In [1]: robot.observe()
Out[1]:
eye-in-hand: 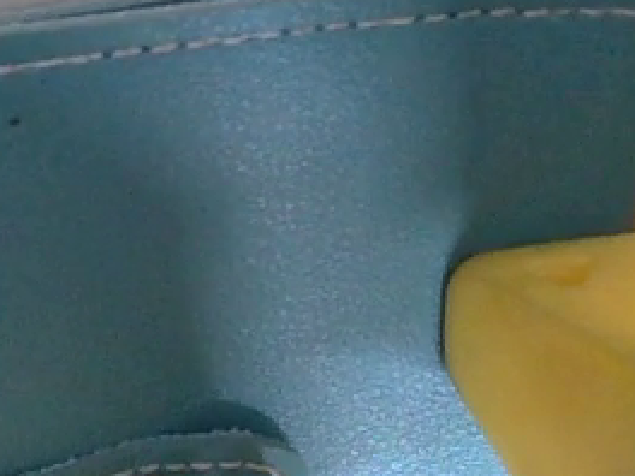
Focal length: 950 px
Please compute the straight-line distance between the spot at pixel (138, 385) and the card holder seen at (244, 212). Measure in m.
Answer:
About 0.020m.
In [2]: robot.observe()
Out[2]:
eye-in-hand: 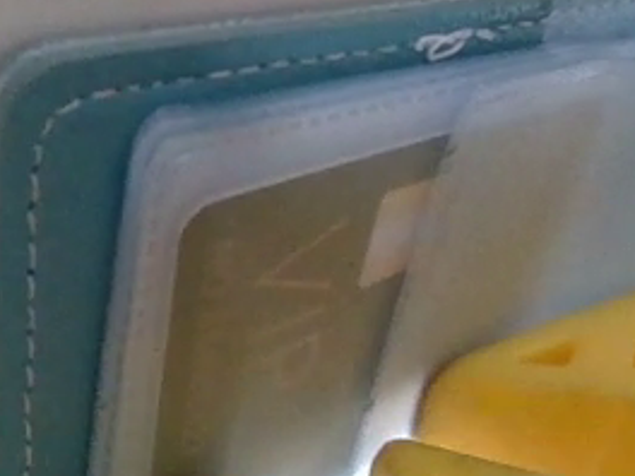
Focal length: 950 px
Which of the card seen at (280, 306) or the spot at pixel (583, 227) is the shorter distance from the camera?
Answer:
The card seen at (280, 306).
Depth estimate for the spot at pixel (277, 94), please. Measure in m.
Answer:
About 0.079m.
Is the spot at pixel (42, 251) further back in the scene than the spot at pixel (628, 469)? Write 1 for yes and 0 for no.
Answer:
0
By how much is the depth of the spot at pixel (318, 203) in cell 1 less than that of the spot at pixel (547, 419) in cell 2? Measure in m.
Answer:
0.024m.
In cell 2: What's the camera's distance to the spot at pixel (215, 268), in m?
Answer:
About 0.083m.
